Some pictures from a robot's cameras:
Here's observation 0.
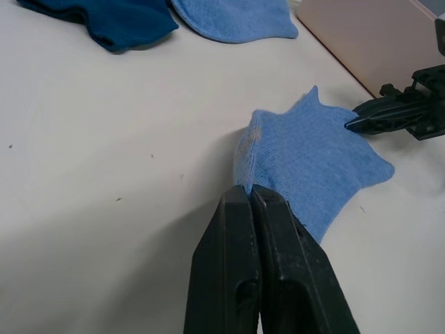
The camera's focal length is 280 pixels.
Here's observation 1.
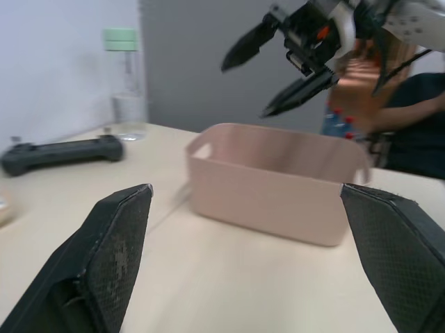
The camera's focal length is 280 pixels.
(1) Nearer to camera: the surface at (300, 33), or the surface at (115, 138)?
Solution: The surface at (300, 33).
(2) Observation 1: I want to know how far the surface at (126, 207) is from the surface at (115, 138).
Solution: Approximately 515 mm.
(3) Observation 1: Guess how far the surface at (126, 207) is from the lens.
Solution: It's about 76 mm away.
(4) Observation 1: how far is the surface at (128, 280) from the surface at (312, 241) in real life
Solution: Around 303 mm, point to point.
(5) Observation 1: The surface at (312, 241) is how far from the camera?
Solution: Roughly 337 mm from the viewpoint.
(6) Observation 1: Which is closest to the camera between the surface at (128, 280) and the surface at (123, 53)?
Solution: The surface at (128, 280) is closest.
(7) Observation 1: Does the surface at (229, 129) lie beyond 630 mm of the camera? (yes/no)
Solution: No.
